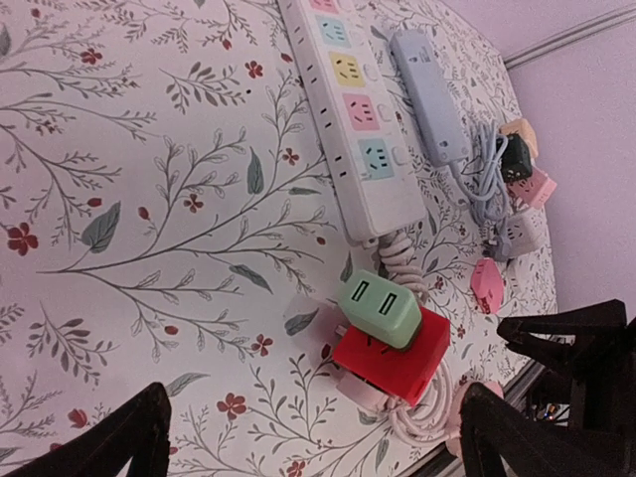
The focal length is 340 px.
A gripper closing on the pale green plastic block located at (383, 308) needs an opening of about 31 millimeters.
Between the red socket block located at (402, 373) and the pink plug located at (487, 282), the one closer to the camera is the red socket block.
